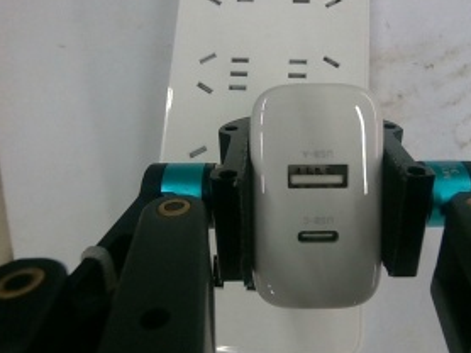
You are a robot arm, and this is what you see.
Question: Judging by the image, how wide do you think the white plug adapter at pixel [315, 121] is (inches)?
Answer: 1.3in

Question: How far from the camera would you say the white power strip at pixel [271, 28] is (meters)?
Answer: 0.162m

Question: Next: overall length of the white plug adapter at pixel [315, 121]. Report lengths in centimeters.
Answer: 5.7cm

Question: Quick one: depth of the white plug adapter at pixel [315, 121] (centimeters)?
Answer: 9.4cm

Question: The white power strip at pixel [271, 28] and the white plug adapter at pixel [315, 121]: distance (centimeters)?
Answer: 8.5cm

